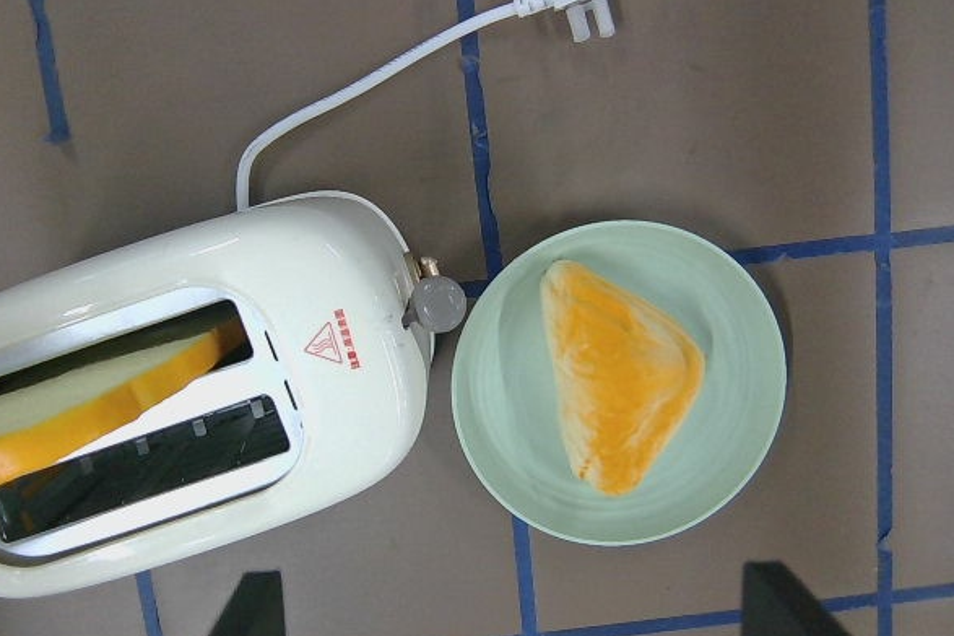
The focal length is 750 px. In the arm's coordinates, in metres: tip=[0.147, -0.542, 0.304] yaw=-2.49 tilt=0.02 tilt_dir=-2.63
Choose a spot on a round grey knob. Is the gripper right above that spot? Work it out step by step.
Round grey knob: pixel (436, 308)
Where the gripper would land: (466, 360)
Error right in the picture: about -0.016 m
Error up in the picture: about 0.042 m
Picture right, in the arm's axes = (cos(yaw), sin(yaw)) = (cos(-2.49), sin(-2.49)) = (-0.795, -0.606)
Picture up, in the arm's axes = (-sin(yaw), cos(yaw)) = (0.606, -0.795)
Move = error right * picture right + error up * picture up = -0.016 * (-0.795, -0.606) + 0.042 * (0.606, -0.795) = (0.038, -0.024) m
New position = tip + move = (0.147, -0.542) + (0.038, -0.024) = (0.185, -0.566) m
Length of the move = sqrt(0.038^2 + (-0.024)^2) = 0.045 m
Lined up (within 0.02 m)? 0.045 >= 0.02, so no
